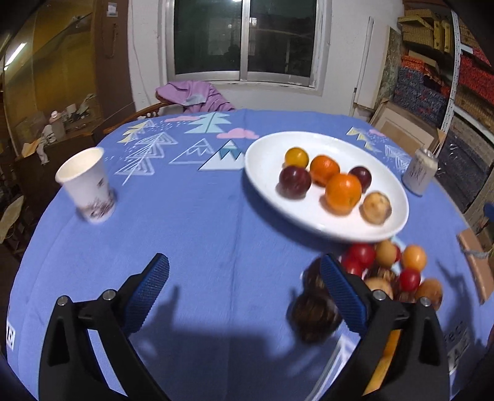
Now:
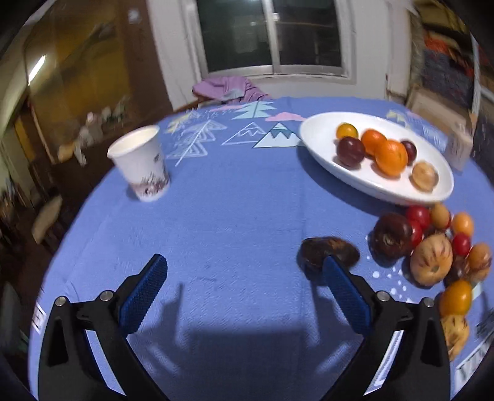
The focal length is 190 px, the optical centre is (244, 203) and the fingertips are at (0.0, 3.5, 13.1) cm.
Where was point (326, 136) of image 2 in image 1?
[275, 159]
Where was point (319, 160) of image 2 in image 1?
[258, 193]
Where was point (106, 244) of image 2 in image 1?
[59, 267]
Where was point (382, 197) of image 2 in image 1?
[323, 236]
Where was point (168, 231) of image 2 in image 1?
[111, 258]
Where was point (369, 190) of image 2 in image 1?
[310, 228]
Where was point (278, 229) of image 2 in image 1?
[210, 264]
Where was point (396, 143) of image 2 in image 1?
[346, 177]
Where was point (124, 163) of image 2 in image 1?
[70, 187]
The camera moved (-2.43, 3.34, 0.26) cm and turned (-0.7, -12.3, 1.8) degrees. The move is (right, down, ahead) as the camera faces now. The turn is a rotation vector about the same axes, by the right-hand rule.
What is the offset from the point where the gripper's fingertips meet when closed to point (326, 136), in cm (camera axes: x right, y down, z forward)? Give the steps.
In image 1: (275, 159)
Lens distortion: too large to triangulate
Estimated depth ≈ 27.7 cm
Right of the camera ≈ 13.5 cm
Down from the camera ≈ -11.0 cm
Offset = (right, down, depth) − fingertips = (13.5, -11.0, 27.7) − (0.0, 3.5, 13.1) = (13.5, -14.5, 14.6) cm
Between the fingers? no
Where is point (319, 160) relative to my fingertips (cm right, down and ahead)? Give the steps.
In image 1: (258, 193)
Lens distortion: too large to triangulate
Estimated depth ≈ 20.2 cm
Right of the camera ≈ 8.6 cm
Down from the camera ≈ -4.9 cm
Offset = (right, down, depth) − fingertips = (8.6, -4.9, 20.2) − (0.0, 3.5, 13.1) = (8.6, -8.4, 7.1) cm
Between the fingers? no
